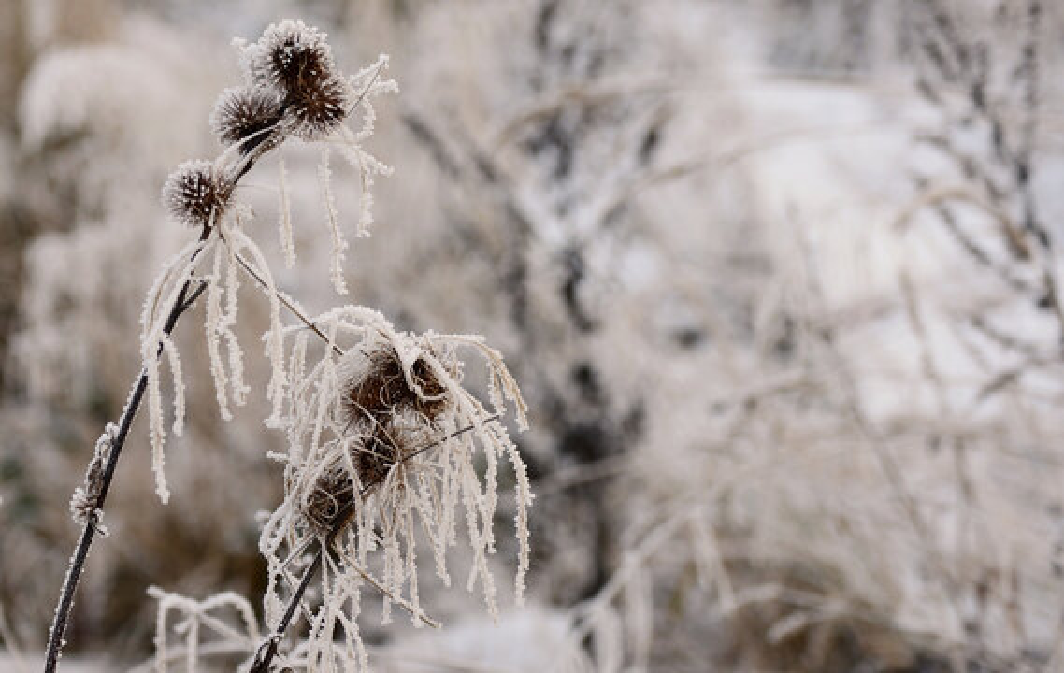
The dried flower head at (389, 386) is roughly 0.03 m across.
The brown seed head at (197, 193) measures 0.02 m across.
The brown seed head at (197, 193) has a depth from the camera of 0.45 m.
